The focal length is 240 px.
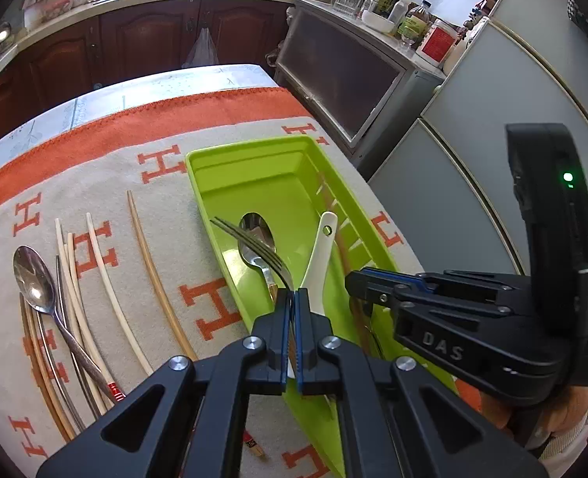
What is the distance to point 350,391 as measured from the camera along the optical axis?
0.190ft

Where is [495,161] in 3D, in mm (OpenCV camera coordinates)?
(419, -155, 349)

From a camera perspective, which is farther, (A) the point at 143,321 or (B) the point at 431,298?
(A) the point at 143,321

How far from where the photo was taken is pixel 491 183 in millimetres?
372

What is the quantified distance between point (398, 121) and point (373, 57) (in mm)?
196

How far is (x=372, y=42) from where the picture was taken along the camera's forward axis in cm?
45.5

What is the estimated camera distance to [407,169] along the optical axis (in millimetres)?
556

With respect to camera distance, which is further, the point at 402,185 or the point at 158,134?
the point at 402,185

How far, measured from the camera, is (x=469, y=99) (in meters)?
0.344

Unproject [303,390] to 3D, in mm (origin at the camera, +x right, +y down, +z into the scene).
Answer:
(3, 51, 70)

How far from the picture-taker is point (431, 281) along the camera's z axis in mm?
142

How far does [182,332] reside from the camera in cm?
14.7

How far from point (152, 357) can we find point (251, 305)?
0.086 metres

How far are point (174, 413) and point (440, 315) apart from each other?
10.2cm

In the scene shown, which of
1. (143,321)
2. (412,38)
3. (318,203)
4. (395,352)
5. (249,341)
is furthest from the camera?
(412,38)

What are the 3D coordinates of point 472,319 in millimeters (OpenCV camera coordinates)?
(69, 32, 71)

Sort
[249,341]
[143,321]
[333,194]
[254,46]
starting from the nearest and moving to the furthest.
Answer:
[249,341] < [143,321] < [333,194] < [254,46]

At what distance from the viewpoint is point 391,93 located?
49.0 cm

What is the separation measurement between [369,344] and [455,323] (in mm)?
112

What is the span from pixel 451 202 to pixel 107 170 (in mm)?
627

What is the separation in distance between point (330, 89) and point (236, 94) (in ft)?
1.662

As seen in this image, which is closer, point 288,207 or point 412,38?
point 288,207

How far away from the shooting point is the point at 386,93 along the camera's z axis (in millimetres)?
501
